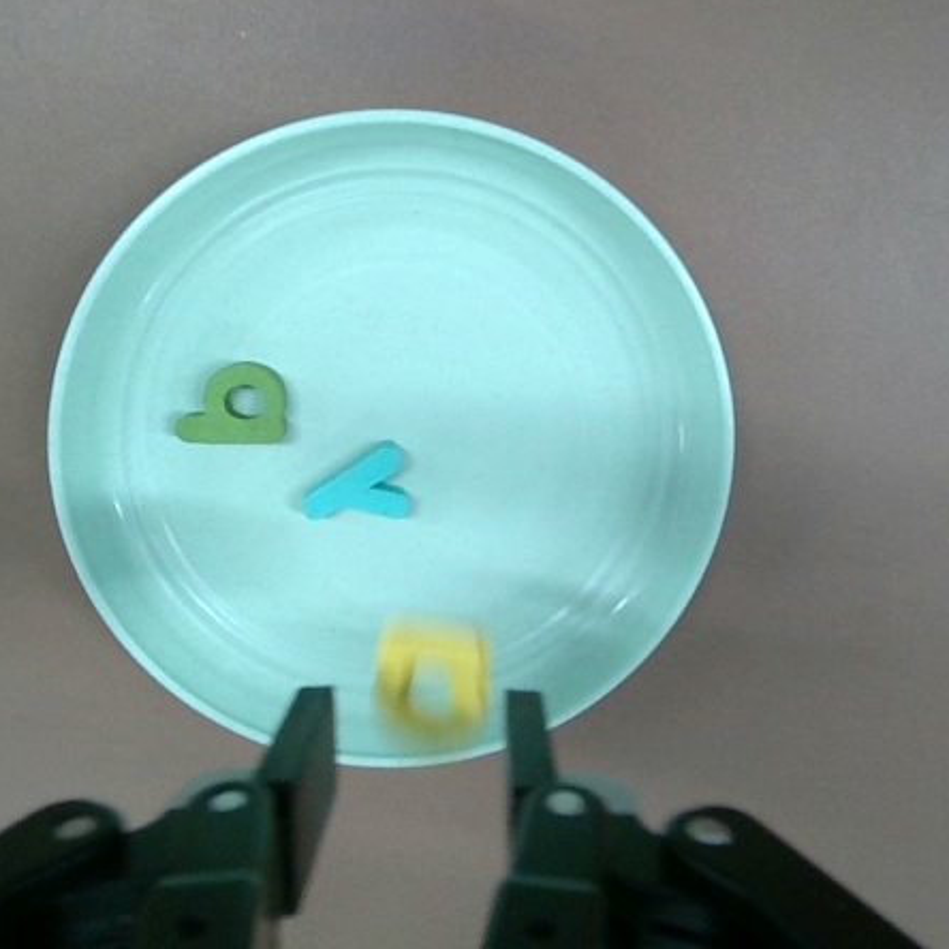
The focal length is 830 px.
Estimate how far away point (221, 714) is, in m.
0.256
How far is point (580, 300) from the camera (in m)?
0.253
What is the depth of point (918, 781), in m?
0.319
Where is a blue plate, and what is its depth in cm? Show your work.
Pixel: (460, 302)
Opposite edges: (50, 439), (732, 439)
Apparent size = 732 - 50 = 682 px
Actual size ≈ 19.6 cm
Depth = focal length * actual size / apparent size = 830 * 19.6 / 682 = 23.9 cm
